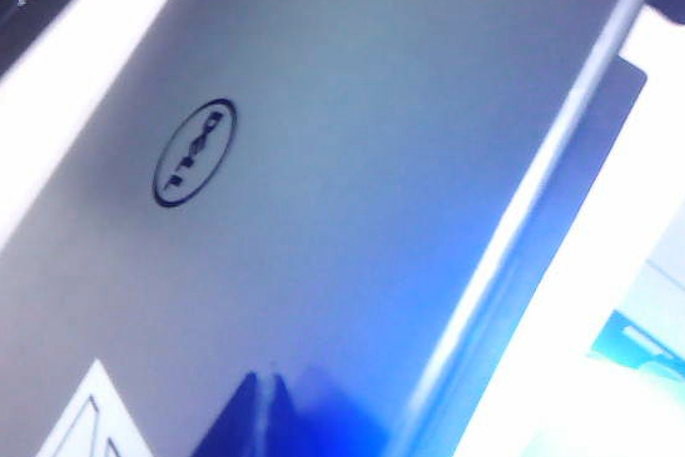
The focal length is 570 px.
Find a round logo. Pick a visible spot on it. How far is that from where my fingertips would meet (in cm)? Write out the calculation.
Where the fingertips would meet: at (263, 394), depth ≈ 9.5 cm
Round logo: at (195, 152), depth ≈ 17.6 cm
Forward = object depth − fingertip depth = 17.6 − 9.5 = 8.1 cm
Right of the fingertips ≈ -2.9 cm
Down from the fingertips ≈ -4.2 cm
Straight-line distance = √(forward² + right² + down²) = √(8.1² + (-2.9)² + (-4.2)²) = 9.6 cm
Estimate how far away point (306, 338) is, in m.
0.107
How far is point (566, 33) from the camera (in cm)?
10.0
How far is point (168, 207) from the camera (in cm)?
17.0
